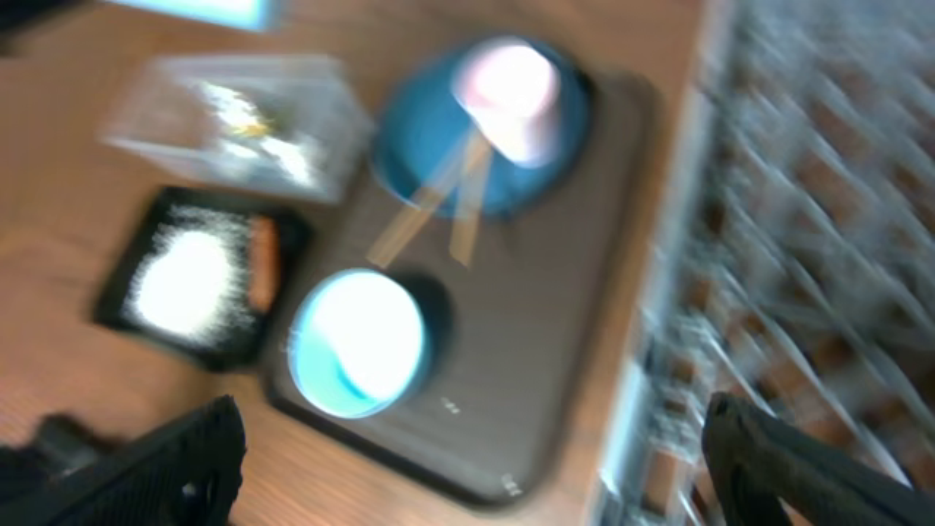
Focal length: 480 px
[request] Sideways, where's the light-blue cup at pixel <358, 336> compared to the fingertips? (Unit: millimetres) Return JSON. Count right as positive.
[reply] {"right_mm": -101}
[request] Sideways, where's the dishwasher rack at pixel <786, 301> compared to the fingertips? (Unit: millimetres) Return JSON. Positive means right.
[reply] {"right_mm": 223}
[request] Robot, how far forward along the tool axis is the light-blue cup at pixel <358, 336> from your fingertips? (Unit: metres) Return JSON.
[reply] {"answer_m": 0.305}
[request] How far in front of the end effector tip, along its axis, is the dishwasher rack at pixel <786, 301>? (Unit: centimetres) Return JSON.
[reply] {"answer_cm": 21.5}
